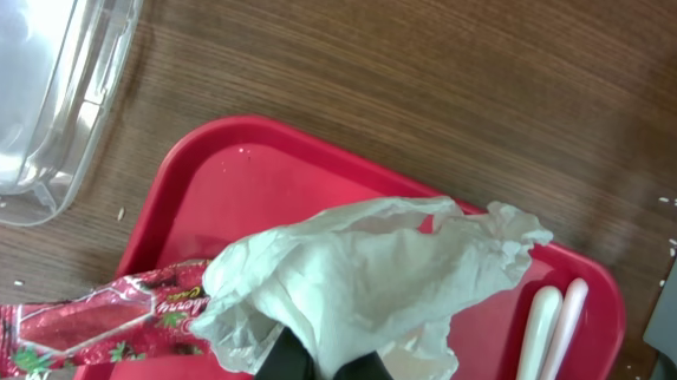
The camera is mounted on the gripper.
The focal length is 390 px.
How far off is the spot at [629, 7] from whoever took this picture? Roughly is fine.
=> I'd say 24 centimeters.
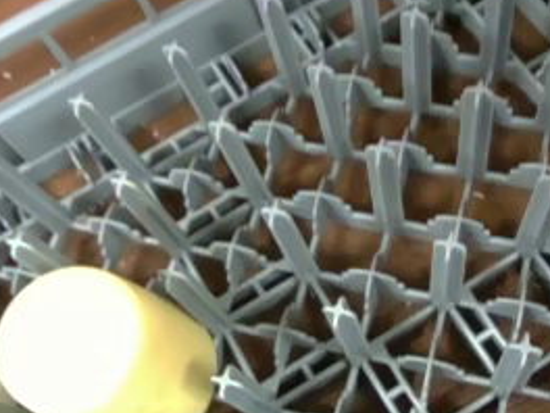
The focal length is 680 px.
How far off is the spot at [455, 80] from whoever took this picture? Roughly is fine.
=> I'd say 40 centimeters.
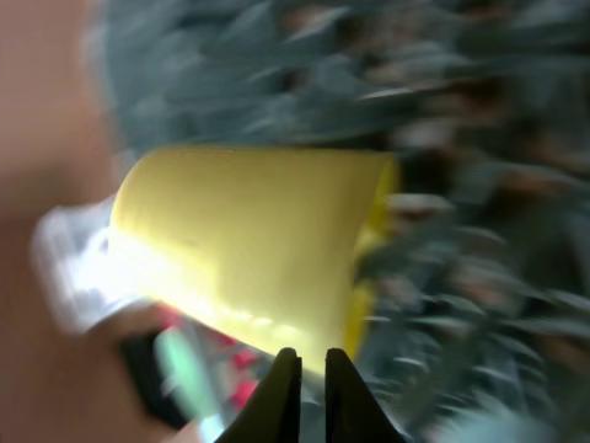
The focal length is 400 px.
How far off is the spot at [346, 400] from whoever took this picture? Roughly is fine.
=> I'd say 7 centimeters.
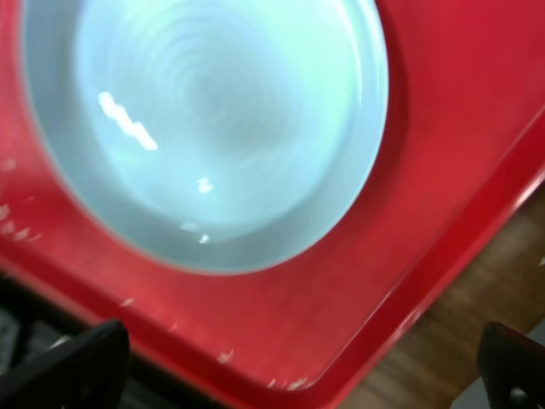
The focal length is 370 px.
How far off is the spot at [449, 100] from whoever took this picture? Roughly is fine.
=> I'd say 17 centimeters.
